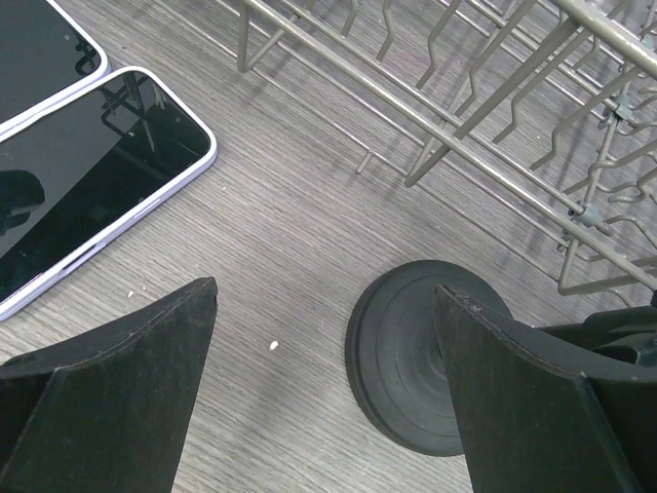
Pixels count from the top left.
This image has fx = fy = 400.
Depth of point <385, 389> from the viewer, in centimetres? Number only. 22.2
For this image, determine the depth of point <229, 164>. (Unit: centimetres) Number only. 24.2
Quick one: depth of point <252, 420>, in centimetres? Number only. 20.8
I'd like the distance from the camera to point <157, 25>. (Unit: centimetres) Number only. 25.5
Depth to point <330, 345>, please. (Unit: centimetres) Number only. 22.9
